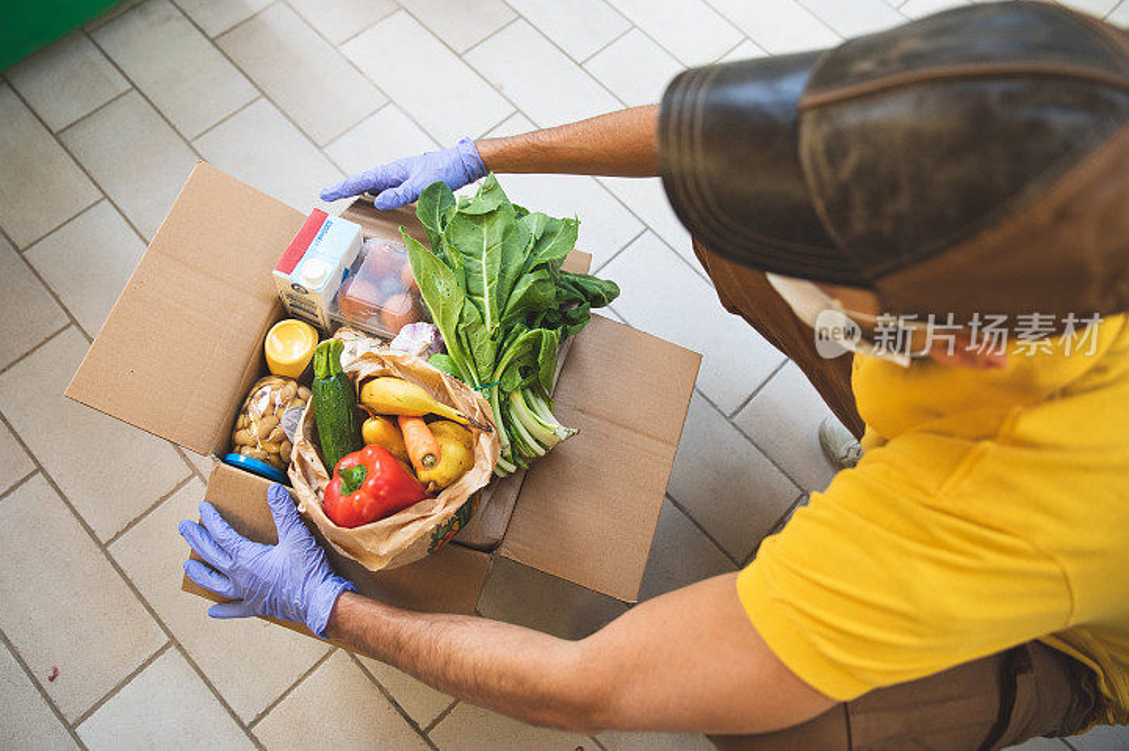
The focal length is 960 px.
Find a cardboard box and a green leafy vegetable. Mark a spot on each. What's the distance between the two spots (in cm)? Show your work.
Cardboard box: at (221, 355), depth ≈ 114.8 cm
Green leafy vegetable: at (504, 307), depth ≈ 115.9 cm
Difference across the image ≈ 34.4 cm
Depth difference = 115.9 - 114.8 = 1.1 cm
Distance = √(difference across the image² + depth difference²) = √(34.4² + 1.1²) = 34.4 cm
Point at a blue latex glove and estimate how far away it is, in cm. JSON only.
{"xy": [265, 567], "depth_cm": 110.6}
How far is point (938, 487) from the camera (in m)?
0.86
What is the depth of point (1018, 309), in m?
0.76
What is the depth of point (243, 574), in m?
1.12
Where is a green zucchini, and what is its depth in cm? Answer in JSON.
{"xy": [334, 406], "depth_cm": 107.2}
